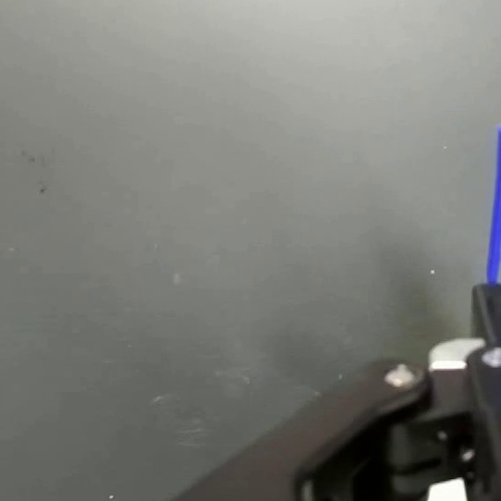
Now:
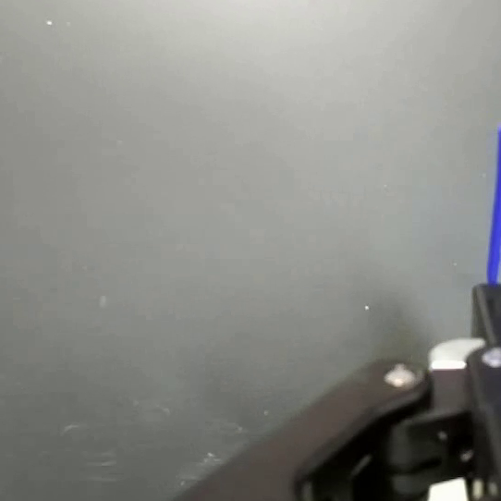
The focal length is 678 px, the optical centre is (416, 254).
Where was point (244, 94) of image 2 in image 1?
[296, 59]
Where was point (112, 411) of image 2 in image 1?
[196, 382]
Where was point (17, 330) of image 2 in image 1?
[98, 310]
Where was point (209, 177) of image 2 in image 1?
[268, 148]
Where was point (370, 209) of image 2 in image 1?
[431, 172]
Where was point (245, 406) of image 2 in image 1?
[320, 372]
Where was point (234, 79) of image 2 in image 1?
[285, 44]
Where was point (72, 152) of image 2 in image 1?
[131, 131]
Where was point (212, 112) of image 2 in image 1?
[265, 80]
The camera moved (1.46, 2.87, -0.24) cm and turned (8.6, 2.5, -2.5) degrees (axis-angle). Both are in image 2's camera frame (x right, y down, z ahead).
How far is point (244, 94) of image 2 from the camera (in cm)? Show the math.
Same point in image 1: (296, 59)
Lens distortion: small
Corrected for the turn = (296, 59) rotated by (-8.6, -2.5, 2.5) degrees = (276, 159)
Parallax in y = 159 - 94 = 65 px
Pixels from centre = 159 - 254 = -95 px
Depth = (focal length × move down - pixels from centre × move ahead) / parallax = (678 × 2.87 - (-95) × (-0.24)) / 65 = (1945.86 - 22.8) / 65 = 1923.06 / 65 = 29.6 cm
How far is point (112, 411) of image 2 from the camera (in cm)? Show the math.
Same point in image 1: (196, 382)
Lens distortion: small
Corrected for the turn = (196, 382) rotated by (-8.6, -2.5, 2.5) degrees = (145, 483)
Parallax in y = 483 - 411 = 72 px
Pixels from centre = 483 - 254 = 229 px
Depth = (focal length × move down - pixels from centre × move ahead) / parallax = (678 × 2.87 - 229 × (-0.24)) / 72 = (1945.86 - (-54.96)) / 72 = 2000.82 / 72 = 27.8 cm
